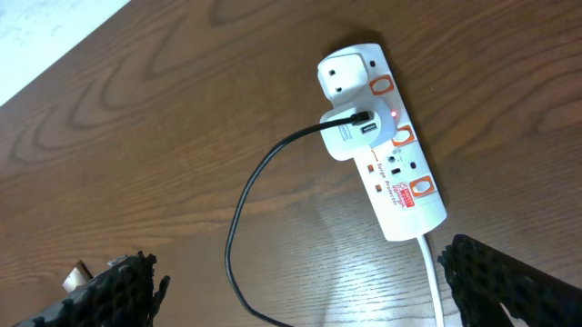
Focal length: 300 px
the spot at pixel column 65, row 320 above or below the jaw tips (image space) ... Below.
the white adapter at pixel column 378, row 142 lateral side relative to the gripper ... Right.
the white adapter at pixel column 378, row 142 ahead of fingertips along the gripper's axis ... 18 centimetres.
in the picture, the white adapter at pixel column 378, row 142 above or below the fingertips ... Above.
